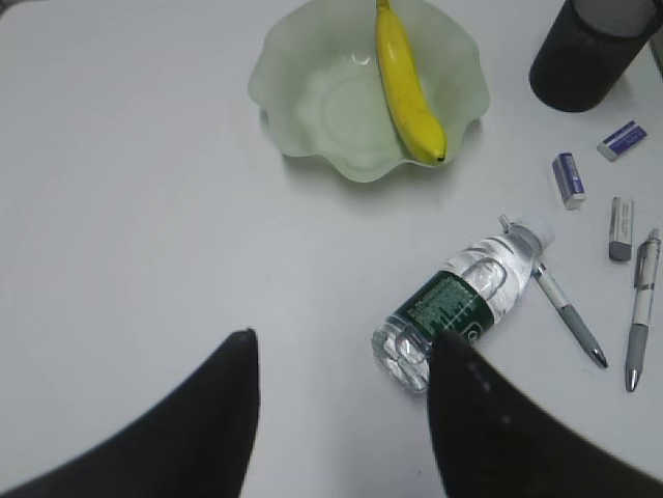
### Is the separation between pixel column 66, row 433 and the camera under 0.9 m? True or false?
true

### Is the separation between pixel column 94, row 385 and the camera under 0.75 m? True or false?
true

### Is the separation between pixel column 538, row 302 and the camera under 0.2 m? True or false?
false

### Is the separation between pixel column 341, row 364 and the camera under 0.3 m? True or false?
false

